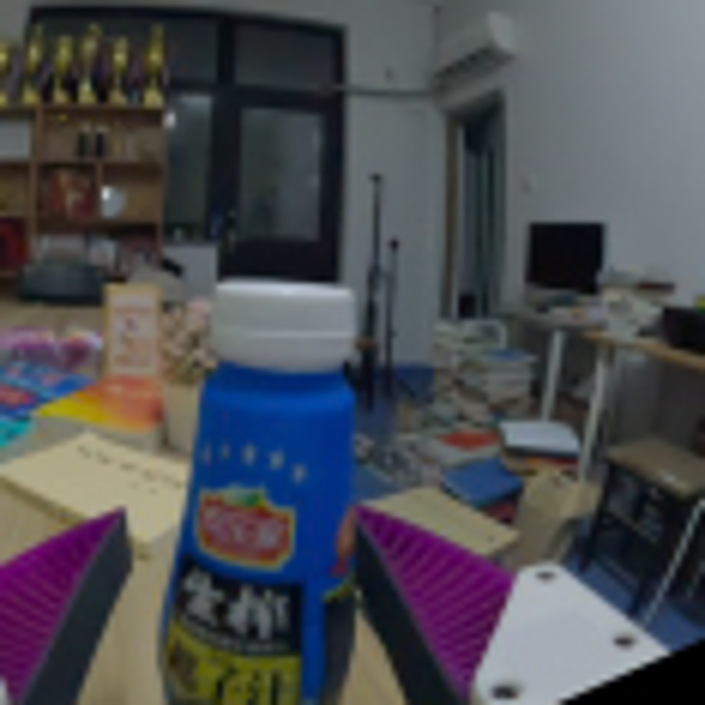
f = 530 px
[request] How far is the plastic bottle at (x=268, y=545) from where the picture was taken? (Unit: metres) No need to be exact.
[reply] 0.13 metres
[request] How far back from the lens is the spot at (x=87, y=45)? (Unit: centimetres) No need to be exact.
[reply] 255 centimetres
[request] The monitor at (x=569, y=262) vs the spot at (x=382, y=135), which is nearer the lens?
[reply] the monitor at (x=569, y=262)
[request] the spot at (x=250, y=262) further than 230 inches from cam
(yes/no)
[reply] no
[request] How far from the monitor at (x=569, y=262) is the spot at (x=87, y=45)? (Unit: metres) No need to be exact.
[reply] 3.08 metres
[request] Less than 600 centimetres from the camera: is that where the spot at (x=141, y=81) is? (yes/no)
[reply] yes
